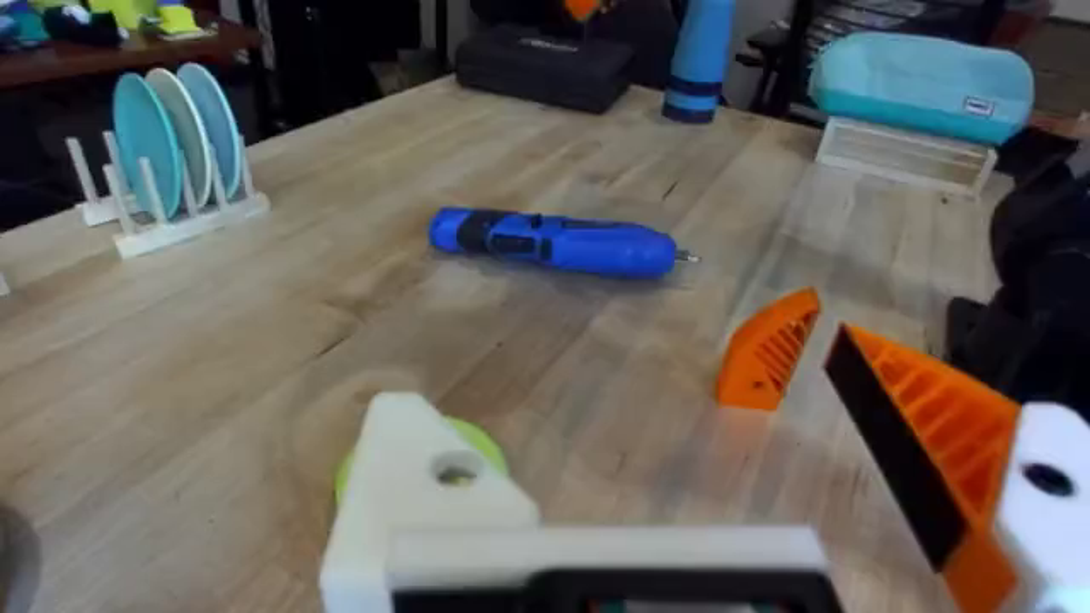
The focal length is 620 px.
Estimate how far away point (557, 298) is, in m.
0.49
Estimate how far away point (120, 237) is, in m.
0.49
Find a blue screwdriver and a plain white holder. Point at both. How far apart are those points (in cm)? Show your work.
Blue screwdriver: pixel (554, 242), depth ~ 50.0 cm
Plain white holder: pixel (191, 227), depth ~ 52.1 cm
Gap across the image ~ 30.5 cm
Depth gap = 52.1 - 50.0 = 2.1 cm
Total distance = sqrt(gap across the image**2 + depth gap**2) = sqrt(30.5**2 + 2.1**2) = 30.6 cm
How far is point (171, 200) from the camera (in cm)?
49.7
